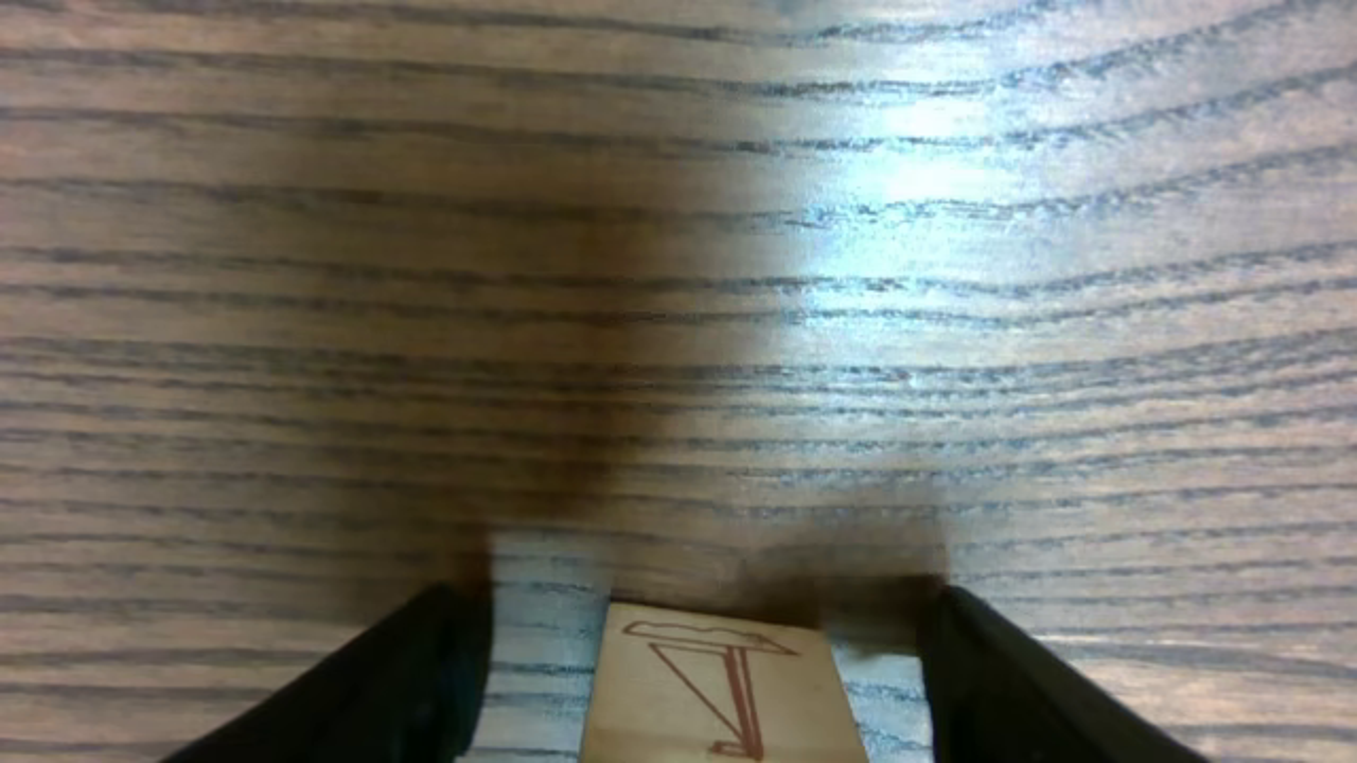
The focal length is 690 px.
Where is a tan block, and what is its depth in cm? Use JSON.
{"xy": [717, 689], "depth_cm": 8.1}
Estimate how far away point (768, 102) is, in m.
0.083
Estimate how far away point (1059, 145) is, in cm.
8.4
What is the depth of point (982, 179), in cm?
8.5
